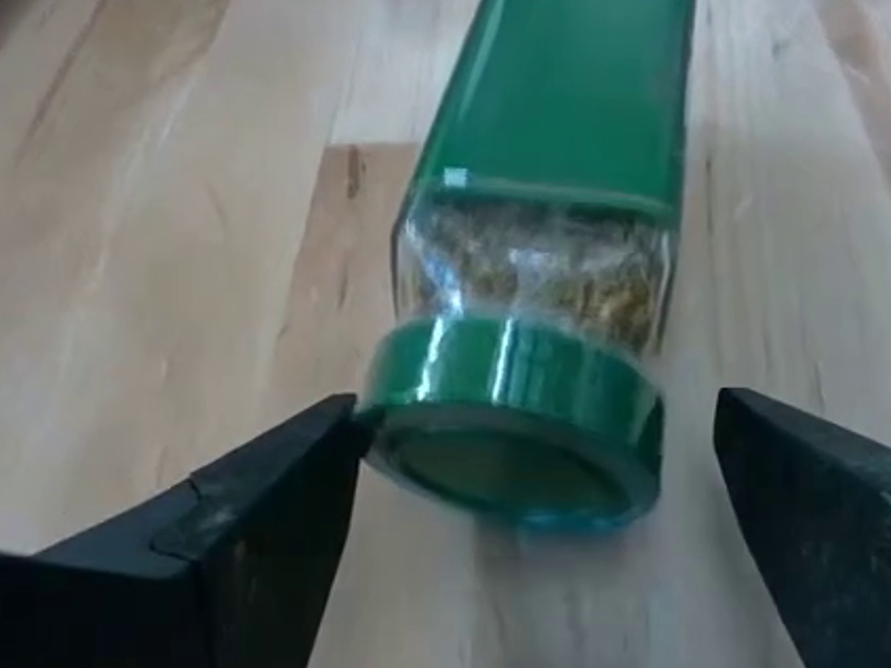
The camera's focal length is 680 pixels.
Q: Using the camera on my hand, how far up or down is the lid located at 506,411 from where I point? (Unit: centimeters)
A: up 1.3 centimeters
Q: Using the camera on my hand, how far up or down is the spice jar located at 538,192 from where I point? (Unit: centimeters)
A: up 3.6 centimeters
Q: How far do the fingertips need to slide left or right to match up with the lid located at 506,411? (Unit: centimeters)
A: left 0.7 centimeters
